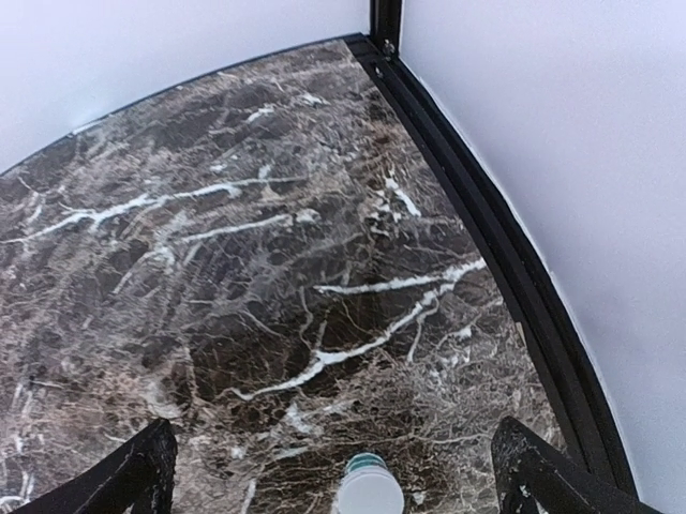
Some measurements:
(1) Identify whether the end effector should move up or down in the wrist image to point at the small white cap. Use a full sentence.
Solution: Seen from the hand camera, aiming at the small white cap calls for a shift down.
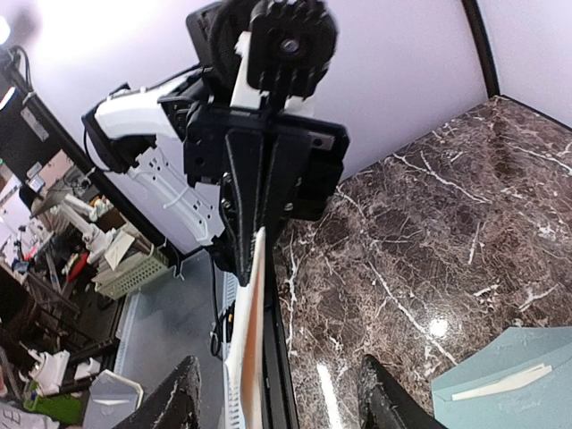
(2) Identify whether the end effector should move up or down in the wrist image to point at the pale teal envelope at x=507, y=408. Use a full sentence.
Solution: Seen from the hand camera, aiming at the pale teal envelope calls for a shift down.
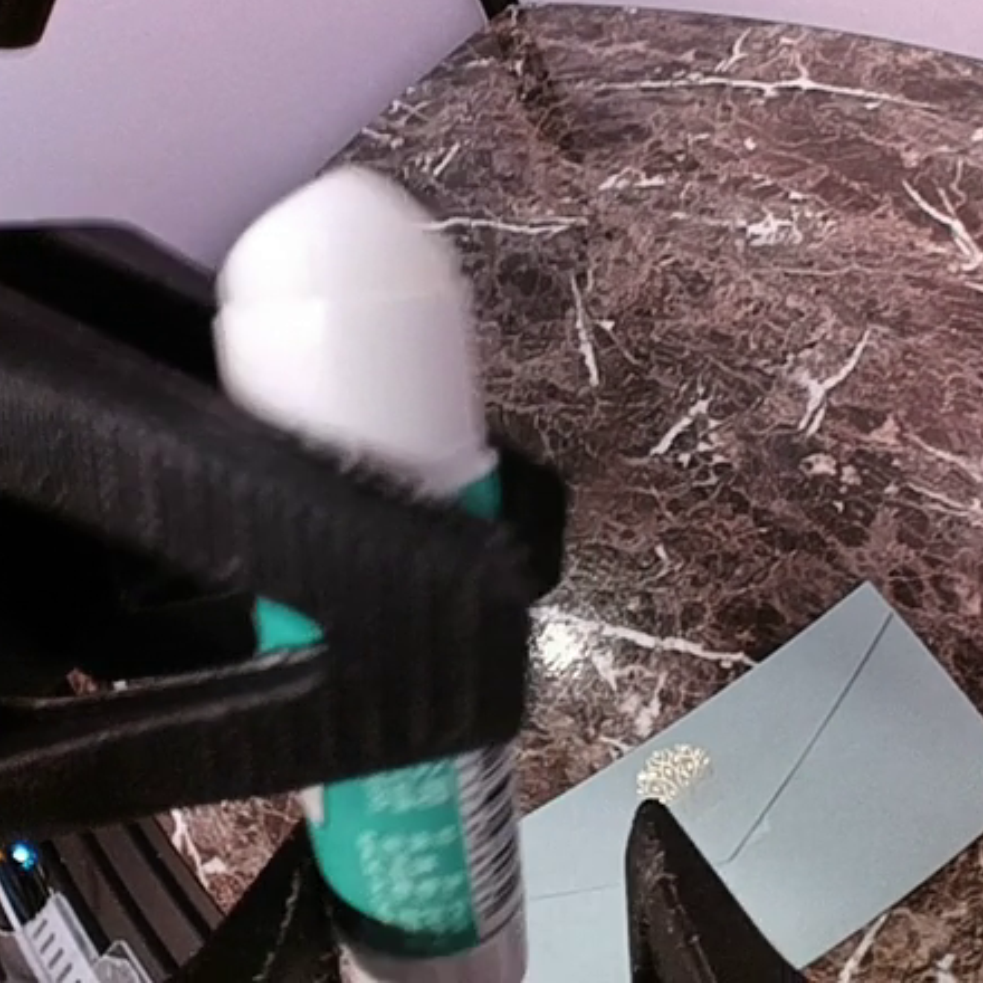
(3) Identify whether the end effector should move up or down in the wrist image to point at the small white cap at x=347, y=307. Use a full sentence.
Solution: Seen from the hand camera, aiming at the small white cap at x=347, y=307 calls for a shift up.
